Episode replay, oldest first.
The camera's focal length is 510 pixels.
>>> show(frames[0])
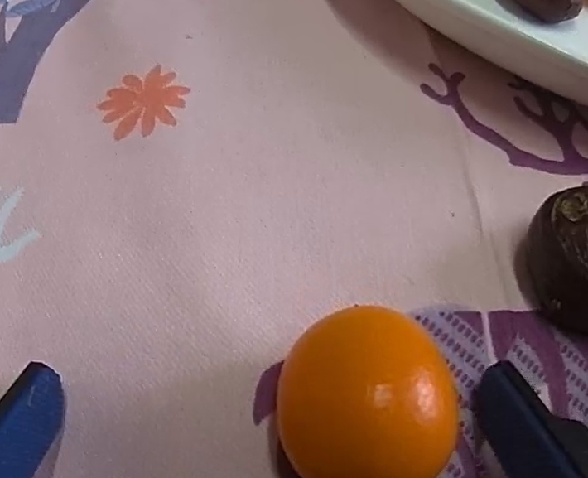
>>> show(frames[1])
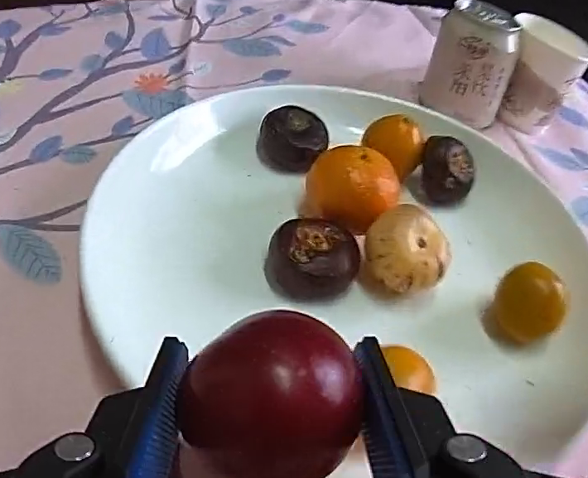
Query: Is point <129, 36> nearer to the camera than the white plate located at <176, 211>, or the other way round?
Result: the white plate located at <176, 211>
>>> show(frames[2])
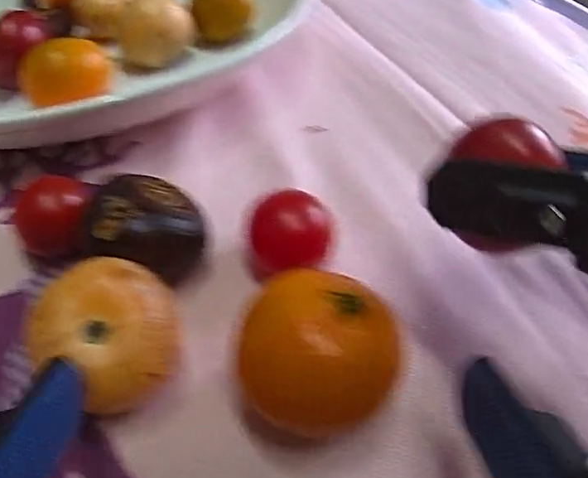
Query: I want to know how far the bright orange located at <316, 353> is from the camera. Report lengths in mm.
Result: approx. 115 millimetres
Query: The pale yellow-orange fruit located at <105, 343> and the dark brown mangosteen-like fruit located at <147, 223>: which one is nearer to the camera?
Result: the pale yellow-orange fruit
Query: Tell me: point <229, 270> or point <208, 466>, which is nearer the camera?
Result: point <208, 466>
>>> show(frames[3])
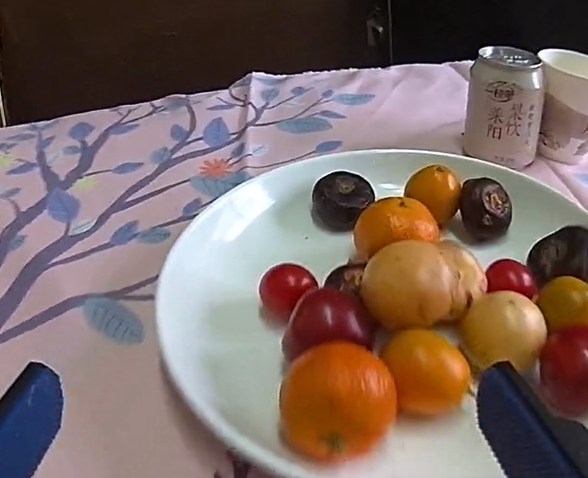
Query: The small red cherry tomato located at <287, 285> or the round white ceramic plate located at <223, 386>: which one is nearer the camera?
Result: the round white ceramic plate
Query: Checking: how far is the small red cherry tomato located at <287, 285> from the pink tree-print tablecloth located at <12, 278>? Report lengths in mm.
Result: approx. 189 millimetres
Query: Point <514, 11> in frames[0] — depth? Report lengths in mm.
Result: approx. 201 millimetres
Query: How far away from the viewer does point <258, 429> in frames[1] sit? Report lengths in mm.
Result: approx. 92 millimetres
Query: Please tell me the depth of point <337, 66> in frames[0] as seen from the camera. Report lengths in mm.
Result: approx. 179 millimetres
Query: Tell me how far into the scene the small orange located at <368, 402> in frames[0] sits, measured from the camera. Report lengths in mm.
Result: approx. 87 millimetres
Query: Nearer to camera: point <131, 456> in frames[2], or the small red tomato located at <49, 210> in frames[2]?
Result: point <131, 456> in frames[2]
